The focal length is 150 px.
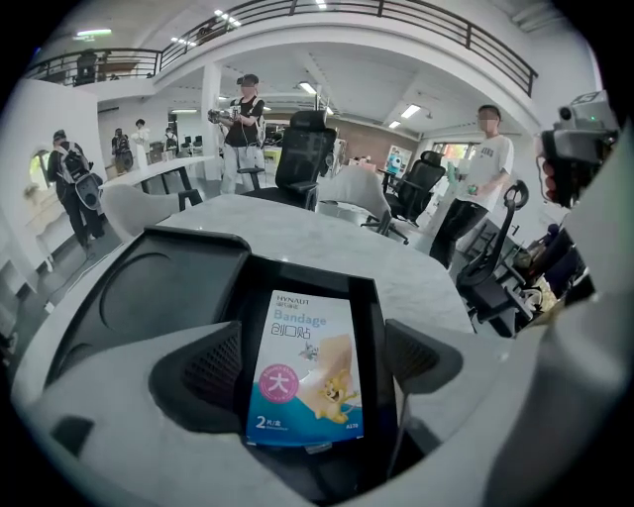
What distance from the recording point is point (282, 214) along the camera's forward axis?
34.9cm

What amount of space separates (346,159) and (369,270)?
7.23 meters

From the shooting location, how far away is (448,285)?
0.25 metres

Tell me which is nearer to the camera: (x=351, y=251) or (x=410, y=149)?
(x=351, y=251)

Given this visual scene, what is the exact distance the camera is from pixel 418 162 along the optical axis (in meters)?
1.50

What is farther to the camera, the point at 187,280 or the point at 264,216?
the point at 264,216

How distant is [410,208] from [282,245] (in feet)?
5.39

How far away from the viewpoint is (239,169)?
1.04 m

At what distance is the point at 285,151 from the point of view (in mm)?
1143

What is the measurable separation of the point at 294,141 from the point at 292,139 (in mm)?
29

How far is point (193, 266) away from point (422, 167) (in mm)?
2151

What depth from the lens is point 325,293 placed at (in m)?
0.16

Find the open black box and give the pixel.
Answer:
(159, 278)

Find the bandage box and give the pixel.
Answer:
(303, 368)

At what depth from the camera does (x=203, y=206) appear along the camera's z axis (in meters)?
0.33

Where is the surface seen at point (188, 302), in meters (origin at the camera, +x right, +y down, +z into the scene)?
(-0.094, 0.039, 0.086)

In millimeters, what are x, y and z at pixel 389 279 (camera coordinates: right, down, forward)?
(125, 52, 239)

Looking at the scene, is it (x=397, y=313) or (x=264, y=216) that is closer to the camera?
(x=397, y=313)

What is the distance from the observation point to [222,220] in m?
0.29
